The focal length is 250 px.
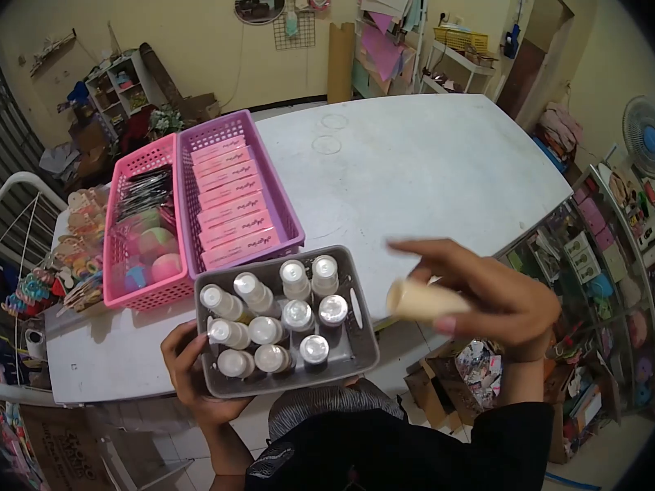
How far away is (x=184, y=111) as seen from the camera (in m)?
1.51

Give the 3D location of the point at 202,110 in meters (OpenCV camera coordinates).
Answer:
(-0.967, -1.054, 1.585)

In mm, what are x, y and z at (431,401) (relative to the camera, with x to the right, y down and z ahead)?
(425, 625, 810)

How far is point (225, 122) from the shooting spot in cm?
32.6

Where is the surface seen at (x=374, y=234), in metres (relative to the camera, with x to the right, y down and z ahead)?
(0.060, -0.014, 0.317)

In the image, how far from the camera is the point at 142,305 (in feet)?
0.75

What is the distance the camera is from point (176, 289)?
234 millimetres

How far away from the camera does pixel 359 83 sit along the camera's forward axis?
1813mm

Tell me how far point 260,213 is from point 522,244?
1575 millimetres

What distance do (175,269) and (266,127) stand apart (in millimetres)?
308

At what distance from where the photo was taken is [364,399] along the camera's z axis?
0.43 meters

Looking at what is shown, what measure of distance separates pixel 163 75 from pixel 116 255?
6.373 feet

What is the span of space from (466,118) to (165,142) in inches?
23.89

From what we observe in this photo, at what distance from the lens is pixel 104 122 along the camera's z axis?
1229 millimetres

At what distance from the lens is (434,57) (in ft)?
3.36

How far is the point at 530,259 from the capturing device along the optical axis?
121.6 centimetres

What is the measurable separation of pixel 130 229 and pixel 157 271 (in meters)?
0.09
